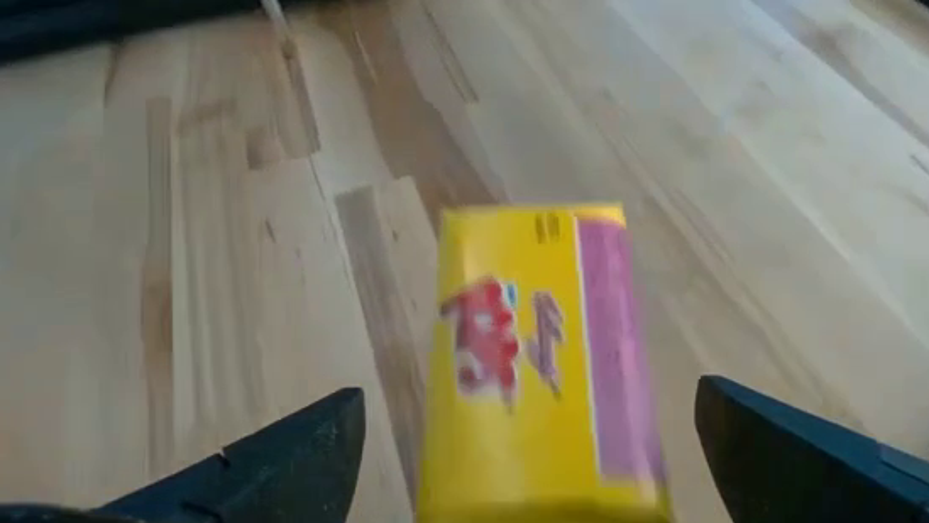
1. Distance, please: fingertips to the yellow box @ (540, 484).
2.5 cm.
